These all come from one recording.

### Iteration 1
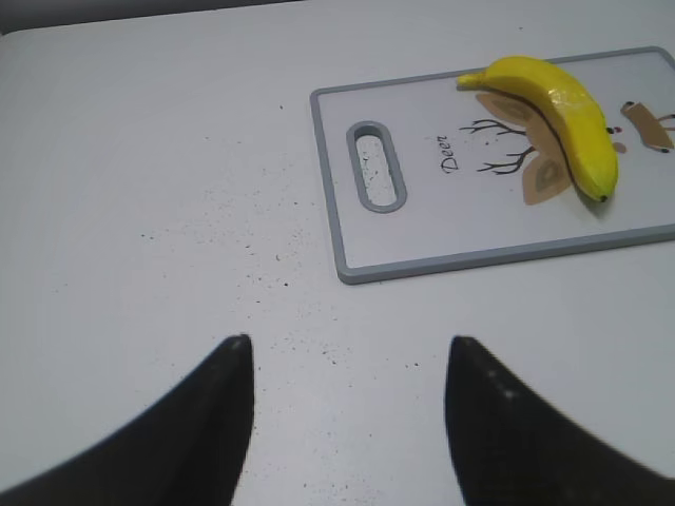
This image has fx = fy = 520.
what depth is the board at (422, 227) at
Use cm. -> 41 cm.
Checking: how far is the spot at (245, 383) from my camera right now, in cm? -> Roughly 11 cm from the viewpoint.
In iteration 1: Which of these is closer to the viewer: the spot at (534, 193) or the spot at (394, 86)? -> Pretty sure it's the spot at (534, 193).
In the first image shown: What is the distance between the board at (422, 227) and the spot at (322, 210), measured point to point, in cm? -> Around 8 cm.

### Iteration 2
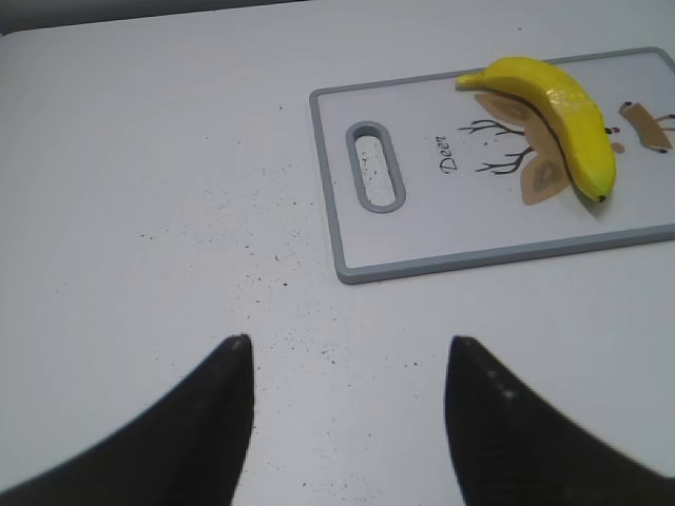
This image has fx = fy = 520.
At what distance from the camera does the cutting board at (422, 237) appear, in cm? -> Close to 40 cm.
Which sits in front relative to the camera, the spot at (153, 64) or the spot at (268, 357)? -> The spot at (268, 357), I think.
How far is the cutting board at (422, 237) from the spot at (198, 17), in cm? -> ~41 cm
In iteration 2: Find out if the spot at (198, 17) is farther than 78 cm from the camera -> no

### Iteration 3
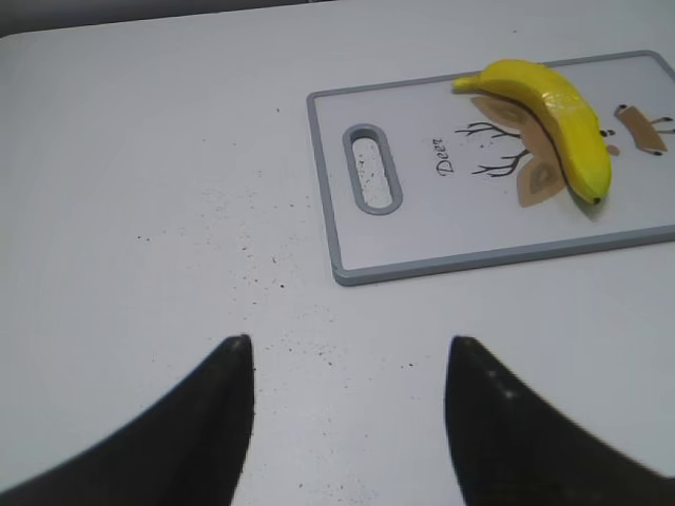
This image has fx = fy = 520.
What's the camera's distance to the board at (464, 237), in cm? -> Approximately 40 cm.
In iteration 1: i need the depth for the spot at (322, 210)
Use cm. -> It's about 43 cm away.
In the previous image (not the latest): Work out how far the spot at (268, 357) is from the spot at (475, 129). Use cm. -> About 28 cm, straight-line.
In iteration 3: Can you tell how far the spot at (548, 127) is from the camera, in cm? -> It's about 44 cm away.
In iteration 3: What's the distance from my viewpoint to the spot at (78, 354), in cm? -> The camera is 36 cm from the spot at (78, 354).
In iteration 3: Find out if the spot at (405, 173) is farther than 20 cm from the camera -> yes
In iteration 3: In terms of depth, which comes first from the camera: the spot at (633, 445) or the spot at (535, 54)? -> The spot at (633, 445), it seems.
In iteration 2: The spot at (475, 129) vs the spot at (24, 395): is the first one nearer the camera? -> no
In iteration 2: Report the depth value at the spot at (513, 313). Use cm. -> Roughly 36 cm from the viewpoint.
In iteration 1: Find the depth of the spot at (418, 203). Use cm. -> The spot at (418, 203) sits about 42 cm away.
